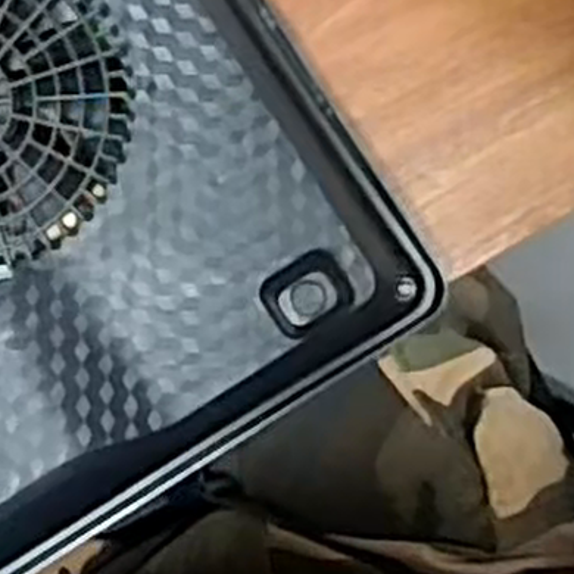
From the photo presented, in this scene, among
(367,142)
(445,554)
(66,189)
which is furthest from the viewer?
(445,554)

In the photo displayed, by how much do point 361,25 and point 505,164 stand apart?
3.13 inches

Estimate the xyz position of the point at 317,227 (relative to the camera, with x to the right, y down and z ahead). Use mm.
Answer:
(11, -22, 426)

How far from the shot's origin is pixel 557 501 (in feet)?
2.063

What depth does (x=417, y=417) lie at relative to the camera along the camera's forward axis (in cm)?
63.5

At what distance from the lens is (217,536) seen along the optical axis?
0.647 metres

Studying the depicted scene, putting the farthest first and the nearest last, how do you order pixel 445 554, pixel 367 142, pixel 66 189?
pixel 445 554
pixel 367 142
pixel 66 189

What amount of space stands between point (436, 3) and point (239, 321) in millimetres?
150

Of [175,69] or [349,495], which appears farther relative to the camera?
[349,495]

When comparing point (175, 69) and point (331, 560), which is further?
point (331, 560)

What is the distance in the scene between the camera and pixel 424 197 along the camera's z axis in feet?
1.517

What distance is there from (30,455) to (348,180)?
0.512 feet

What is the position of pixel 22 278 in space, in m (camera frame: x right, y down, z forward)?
(-0.097, -0.003, 0.417)

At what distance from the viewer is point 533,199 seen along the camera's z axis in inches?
18.29

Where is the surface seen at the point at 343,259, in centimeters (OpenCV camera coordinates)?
(2.1, -1.0, 42.6)

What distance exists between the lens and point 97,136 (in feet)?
1.356

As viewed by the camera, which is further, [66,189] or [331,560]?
[331,560]

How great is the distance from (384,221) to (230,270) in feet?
0.207

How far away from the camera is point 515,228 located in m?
0.464

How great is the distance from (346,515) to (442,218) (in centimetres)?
23.1

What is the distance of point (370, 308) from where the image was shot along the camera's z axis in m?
0.429

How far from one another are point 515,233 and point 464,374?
0.200 metres

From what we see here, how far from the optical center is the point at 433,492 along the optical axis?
623 mm
